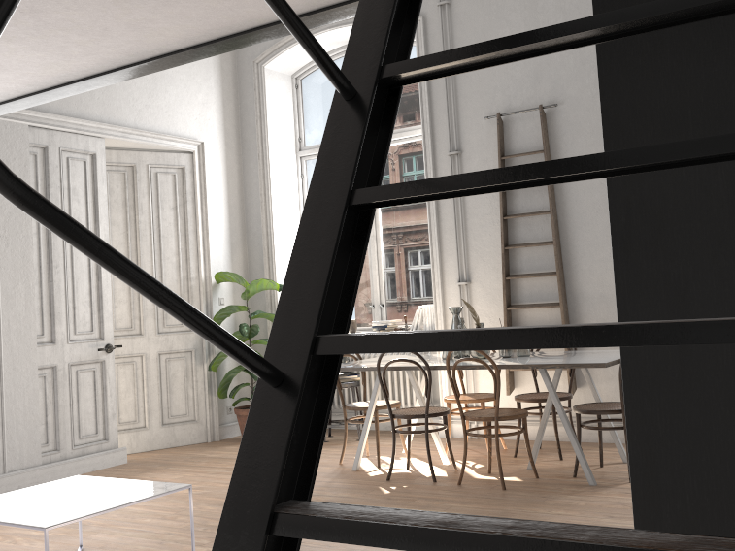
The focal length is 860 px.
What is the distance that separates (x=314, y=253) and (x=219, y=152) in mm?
7661

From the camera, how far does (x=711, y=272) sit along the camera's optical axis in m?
1.60

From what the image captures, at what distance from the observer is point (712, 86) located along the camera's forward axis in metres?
1.60

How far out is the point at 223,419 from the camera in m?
8.49

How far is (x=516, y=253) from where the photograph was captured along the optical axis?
24.1ft

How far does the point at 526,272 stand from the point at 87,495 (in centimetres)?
428

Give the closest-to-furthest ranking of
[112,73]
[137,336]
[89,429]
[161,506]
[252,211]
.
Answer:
1. [112,73]
2. [161,506]
3. [89,429]
4. [137,336]
5. [252,211]

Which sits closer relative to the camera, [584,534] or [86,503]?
[584,534]

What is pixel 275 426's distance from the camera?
115 cm

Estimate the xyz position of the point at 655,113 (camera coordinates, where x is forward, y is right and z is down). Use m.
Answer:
(1.65, 0.55, -0.31)

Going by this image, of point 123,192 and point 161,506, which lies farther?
point 123,192

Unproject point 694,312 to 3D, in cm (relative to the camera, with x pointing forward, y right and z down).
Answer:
(162, 61, 7)

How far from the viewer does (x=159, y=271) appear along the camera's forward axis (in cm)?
814

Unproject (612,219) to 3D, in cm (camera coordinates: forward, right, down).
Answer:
(170, 48, -11)

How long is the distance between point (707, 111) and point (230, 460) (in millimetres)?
6167

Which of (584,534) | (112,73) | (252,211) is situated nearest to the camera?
(584,534)

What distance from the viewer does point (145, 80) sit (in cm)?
790

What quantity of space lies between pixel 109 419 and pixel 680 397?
6411 mm

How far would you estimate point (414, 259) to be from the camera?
8.47 metres

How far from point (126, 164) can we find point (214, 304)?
159cm

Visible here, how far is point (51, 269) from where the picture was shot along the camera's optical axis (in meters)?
6.93

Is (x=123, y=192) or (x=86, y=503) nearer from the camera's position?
(x=86, y=503)

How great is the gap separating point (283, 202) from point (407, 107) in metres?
1.62
